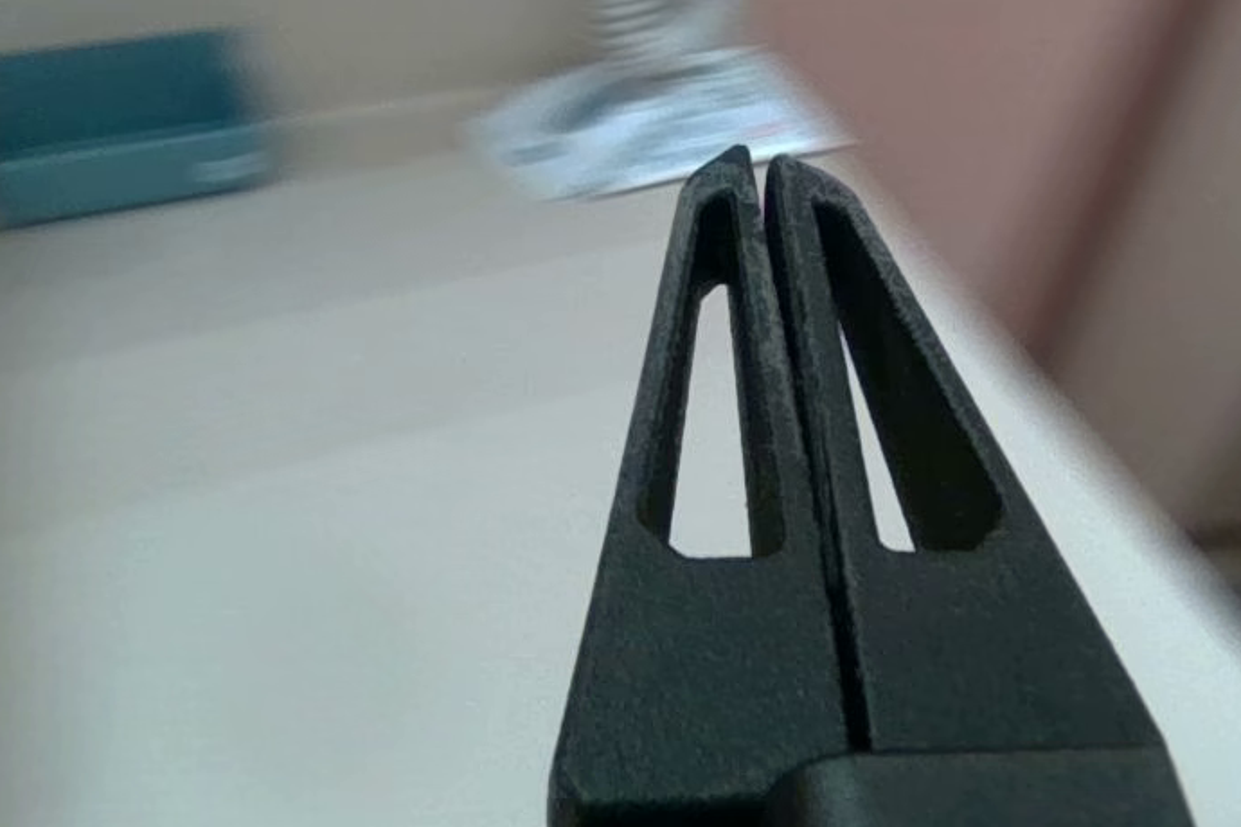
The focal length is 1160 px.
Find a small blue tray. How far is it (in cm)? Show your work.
Location: (107, 119)
Opposite edges: (99, 44), (125, 210)
Size in the image = √((125 - 99)² + (210 - 44)²) = 168 px
Actual size ≈ 7.3 cm
Distance from the camera = focal length × actual size / size in the image = 1160 × 7.3 / 168 = 50.4 cm
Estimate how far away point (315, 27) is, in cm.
53.0
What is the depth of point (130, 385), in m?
0.435
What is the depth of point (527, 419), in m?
0.441
